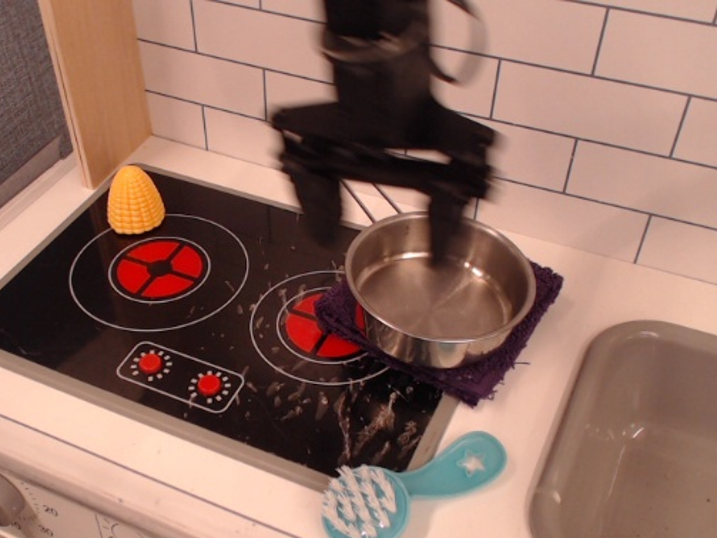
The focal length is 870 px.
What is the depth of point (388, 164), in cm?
38.5
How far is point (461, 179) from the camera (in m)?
0.366
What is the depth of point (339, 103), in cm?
35.8
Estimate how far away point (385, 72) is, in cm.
33.8
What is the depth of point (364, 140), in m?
0.368
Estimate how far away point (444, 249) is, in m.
0.395
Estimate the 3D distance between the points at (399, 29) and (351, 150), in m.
0.073
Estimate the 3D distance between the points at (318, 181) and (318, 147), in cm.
1.6
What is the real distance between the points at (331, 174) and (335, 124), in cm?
2.7
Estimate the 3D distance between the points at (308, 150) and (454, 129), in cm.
6.7
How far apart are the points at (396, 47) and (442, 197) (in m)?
0.069
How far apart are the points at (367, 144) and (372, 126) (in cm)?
0.9
